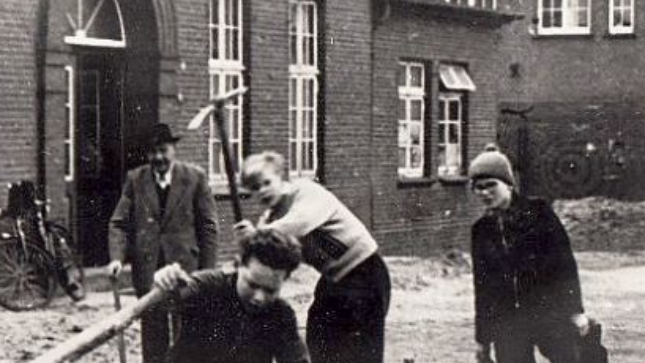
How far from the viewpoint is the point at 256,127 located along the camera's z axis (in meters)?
12.0

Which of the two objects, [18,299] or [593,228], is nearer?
[18,299]

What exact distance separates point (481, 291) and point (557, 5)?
59.3 ft

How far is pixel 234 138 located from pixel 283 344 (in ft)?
19.4

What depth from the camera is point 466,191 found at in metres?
13.5

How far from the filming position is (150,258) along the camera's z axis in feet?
31.0

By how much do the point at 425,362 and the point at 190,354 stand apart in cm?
481

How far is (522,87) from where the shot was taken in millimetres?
22565

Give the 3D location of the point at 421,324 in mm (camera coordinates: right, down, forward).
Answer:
(715, 1028, 11613)

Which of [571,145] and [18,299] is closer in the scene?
[18,299]

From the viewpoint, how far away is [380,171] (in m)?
13.7

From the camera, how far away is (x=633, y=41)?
24.6 m

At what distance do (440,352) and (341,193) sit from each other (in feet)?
5.81

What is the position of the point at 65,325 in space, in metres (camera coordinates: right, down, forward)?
(-1.39, 0.78, 8.70)

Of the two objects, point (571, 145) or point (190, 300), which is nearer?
point (190, 300)

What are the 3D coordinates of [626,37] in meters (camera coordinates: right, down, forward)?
(4.66, -2.21, 24.68)

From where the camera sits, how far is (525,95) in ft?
72.0

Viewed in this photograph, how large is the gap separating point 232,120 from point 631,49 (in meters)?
13.9

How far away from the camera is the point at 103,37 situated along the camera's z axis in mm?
10534

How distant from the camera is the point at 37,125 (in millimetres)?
8707

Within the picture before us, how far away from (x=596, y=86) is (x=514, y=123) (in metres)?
9.42

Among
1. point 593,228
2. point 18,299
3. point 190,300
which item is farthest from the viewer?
point 593,228

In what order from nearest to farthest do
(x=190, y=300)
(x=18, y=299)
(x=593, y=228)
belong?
(x=190, y=300)
(x=18, y=299)
(x=593, y=228)
